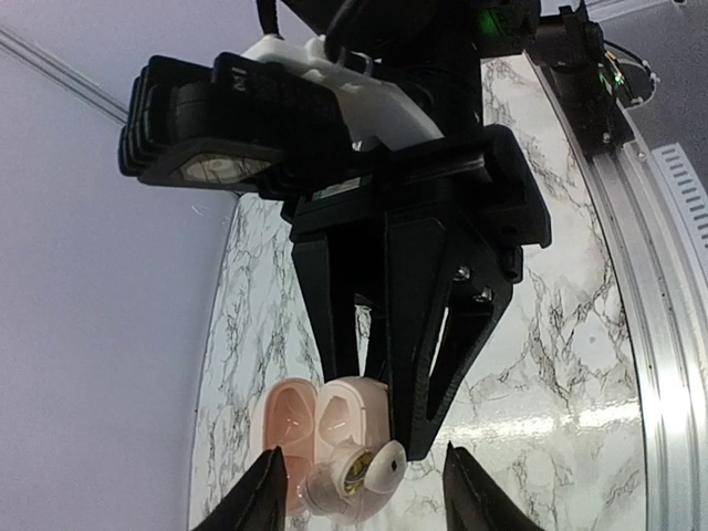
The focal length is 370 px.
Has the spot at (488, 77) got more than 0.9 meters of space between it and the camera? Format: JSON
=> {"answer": false}
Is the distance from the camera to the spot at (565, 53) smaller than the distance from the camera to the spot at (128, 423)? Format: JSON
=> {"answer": true}
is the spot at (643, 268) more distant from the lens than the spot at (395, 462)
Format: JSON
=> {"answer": true}
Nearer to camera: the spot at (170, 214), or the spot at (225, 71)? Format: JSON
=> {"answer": "spot at (225, 71)"}
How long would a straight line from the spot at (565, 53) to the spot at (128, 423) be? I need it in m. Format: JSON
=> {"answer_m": 0.852}
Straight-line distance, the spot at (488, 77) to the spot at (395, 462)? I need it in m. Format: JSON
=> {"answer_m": 0.577}
